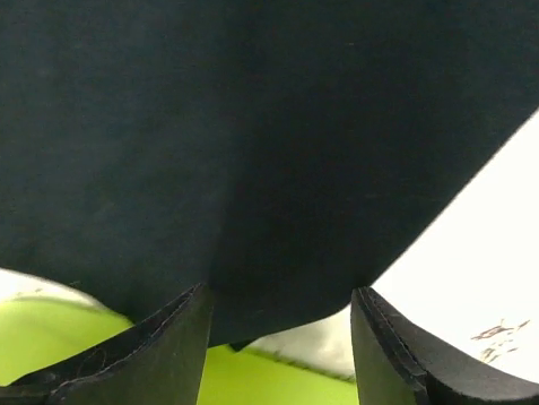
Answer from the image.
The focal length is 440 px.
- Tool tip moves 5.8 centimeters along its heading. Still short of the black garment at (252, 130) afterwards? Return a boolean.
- false
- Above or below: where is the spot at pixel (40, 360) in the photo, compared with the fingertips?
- below
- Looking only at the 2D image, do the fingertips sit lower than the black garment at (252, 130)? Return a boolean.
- true
